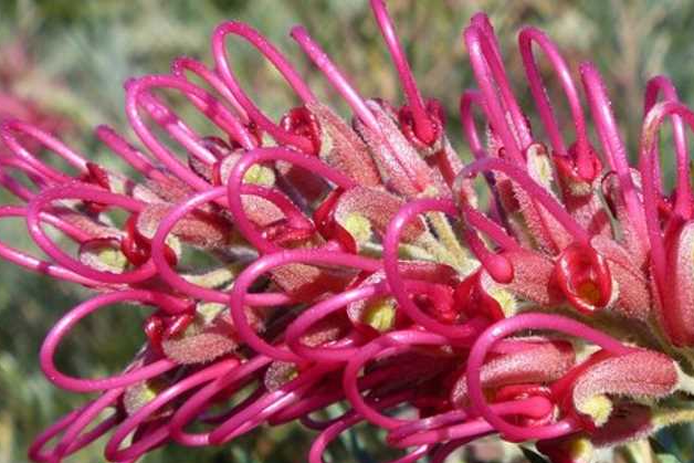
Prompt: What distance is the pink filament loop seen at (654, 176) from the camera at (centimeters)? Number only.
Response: 16.4

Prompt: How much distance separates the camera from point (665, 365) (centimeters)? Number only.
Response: 16.3

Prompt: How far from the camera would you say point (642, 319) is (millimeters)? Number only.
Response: 165

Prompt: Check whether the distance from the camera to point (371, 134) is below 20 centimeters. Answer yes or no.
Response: Yes

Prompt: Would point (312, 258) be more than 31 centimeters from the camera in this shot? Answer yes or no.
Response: No

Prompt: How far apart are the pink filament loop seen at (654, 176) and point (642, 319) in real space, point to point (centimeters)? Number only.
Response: 1.3

